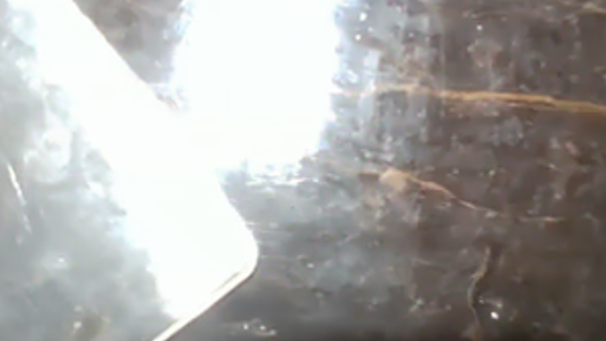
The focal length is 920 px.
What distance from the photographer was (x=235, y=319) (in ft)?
0.807

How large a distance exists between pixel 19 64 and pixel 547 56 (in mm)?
140

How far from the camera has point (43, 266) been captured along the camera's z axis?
23.7cm

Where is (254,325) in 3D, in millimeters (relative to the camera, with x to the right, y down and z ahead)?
(-13, 42, 246)

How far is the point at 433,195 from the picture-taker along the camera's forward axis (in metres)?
0.250

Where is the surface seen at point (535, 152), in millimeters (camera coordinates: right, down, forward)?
(64, -5, 252)

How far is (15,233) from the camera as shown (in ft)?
0.777

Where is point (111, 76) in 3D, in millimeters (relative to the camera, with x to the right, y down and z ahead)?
(-50, -24, 245)

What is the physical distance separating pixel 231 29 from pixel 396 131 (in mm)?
52

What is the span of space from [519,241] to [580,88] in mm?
45

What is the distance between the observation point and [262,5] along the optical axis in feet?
0.823

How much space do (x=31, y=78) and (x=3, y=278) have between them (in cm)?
5.2

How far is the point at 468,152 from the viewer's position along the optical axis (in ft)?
0.825

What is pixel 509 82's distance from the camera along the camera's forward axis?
253 millimetres

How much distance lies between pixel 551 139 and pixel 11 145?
143 mm

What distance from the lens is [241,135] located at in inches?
9.79

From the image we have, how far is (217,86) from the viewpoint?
249mm

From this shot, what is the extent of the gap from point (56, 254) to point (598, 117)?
0.150 meters
